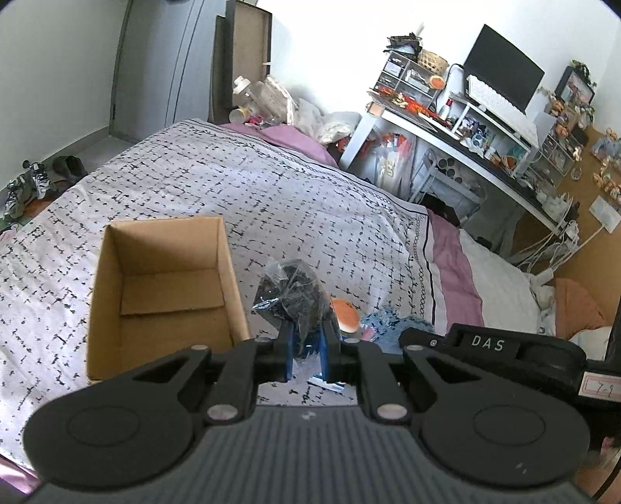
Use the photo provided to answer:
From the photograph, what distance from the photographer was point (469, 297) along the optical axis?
1.780 feet

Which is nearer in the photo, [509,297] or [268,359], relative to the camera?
[268,359]

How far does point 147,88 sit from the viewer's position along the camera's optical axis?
3.848 ft

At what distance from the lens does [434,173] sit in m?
1.01

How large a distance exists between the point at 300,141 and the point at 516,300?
0.81 meters

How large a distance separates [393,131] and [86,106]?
5.219 ft

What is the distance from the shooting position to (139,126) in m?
1.32

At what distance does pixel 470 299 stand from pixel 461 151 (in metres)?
0.45

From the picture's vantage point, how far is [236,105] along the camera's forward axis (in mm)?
886

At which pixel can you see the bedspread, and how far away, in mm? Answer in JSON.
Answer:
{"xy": [271, 193], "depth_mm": 606}

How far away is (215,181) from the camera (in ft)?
1.88

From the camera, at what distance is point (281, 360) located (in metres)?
0.09

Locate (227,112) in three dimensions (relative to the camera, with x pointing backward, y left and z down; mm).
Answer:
(-873, 273, -502)

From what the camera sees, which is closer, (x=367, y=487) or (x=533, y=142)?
(x=367, y=487)

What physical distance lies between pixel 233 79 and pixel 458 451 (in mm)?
1028

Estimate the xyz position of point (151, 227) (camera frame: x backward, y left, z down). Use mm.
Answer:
(-311, 187, -38)

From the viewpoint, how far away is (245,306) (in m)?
0.38

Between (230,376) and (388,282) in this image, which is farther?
(388,282)
